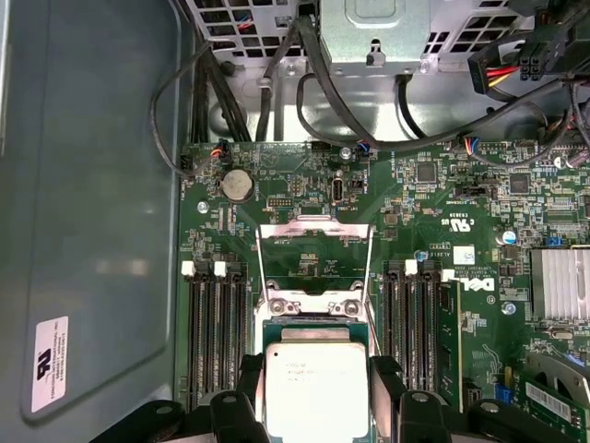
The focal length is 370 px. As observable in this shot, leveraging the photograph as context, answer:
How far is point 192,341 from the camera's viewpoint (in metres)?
0.233

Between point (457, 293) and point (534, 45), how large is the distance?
121 mm

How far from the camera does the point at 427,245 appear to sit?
231 millimetres

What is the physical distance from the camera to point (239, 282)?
0.763 ft

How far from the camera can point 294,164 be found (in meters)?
0.241

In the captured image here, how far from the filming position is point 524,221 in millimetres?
228

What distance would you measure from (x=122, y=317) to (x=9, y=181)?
0.094 meters

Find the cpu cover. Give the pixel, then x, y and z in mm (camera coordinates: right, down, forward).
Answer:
[315,224], at (13, -1, 235)

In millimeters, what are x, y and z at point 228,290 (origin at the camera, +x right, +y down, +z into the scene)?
(-43, 41, 234)

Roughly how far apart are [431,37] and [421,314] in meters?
0.174

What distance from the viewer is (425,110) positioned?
251 millimetres

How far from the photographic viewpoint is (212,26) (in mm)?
219

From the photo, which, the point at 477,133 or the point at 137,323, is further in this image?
the point at 477,133

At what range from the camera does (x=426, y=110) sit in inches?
9.89

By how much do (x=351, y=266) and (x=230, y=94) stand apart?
14.6 cm

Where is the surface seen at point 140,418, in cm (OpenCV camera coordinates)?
(-4.1, 5.1, 9.7)

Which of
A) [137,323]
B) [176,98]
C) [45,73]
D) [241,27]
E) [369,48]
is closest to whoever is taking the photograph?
[45,73]

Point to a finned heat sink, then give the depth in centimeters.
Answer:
(560, 281), 21.4 centimeters

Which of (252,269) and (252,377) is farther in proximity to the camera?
(252,269)
